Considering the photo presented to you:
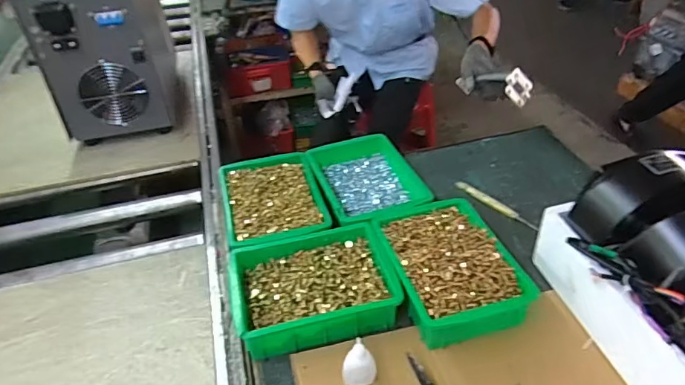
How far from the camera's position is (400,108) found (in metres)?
1.794

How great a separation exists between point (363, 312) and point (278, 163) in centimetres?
41.7

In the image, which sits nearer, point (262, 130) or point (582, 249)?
point (582, 249)

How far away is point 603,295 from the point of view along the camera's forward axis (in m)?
0.668

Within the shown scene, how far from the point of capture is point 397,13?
1506 mm

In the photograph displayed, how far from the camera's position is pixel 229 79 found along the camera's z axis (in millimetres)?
2348

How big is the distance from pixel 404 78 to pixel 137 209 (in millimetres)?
1044

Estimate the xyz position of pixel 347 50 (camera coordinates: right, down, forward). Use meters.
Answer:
(0.018, -0.521, 1.768)

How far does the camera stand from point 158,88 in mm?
1195

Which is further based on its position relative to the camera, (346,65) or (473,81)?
(346,65)

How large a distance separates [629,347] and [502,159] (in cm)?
54.6

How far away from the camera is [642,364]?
0.622 m

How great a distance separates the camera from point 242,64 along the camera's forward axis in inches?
92.77

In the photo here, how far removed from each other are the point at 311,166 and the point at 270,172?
8.9 centimetres

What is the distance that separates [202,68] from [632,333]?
1462mm

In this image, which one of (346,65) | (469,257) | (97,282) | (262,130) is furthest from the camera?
(262,130)

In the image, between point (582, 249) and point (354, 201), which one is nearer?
point (582, 249)

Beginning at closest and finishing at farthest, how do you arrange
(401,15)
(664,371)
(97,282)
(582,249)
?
1. (664,371)
2. (582,249)
3. (97,282)
4. (401,15)

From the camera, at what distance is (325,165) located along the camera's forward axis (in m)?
1.051

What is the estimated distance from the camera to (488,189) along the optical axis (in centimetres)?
103.5

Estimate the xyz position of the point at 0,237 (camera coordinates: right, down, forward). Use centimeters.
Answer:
(-73.1, 9.6, 102.6)

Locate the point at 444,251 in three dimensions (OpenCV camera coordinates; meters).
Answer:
(0.164, 0.095, 0.772)

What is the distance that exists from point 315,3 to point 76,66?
748mm
